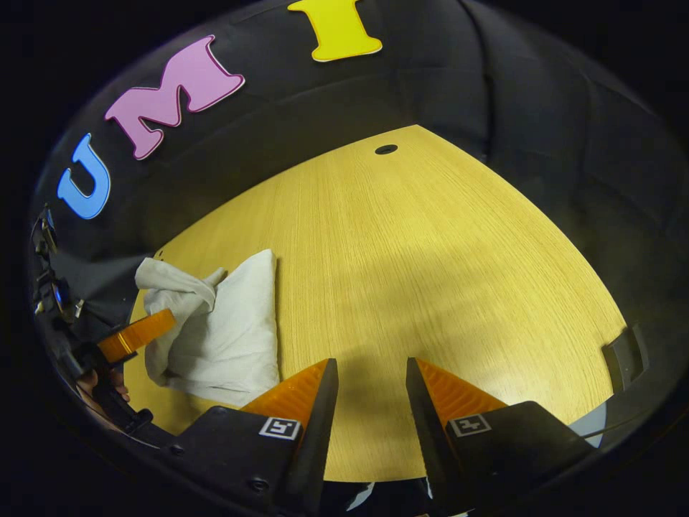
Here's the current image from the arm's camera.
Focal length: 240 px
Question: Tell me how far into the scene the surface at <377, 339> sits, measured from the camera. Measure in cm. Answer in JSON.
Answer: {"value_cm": 22}

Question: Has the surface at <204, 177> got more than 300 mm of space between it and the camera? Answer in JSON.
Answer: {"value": true}

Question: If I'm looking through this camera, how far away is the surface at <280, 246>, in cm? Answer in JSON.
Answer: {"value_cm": 39}

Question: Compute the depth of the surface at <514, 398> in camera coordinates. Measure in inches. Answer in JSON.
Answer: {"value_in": 5}

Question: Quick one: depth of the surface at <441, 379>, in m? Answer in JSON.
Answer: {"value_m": 0.10}

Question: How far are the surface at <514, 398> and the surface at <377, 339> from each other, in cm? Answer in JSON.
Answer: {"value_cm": 16}

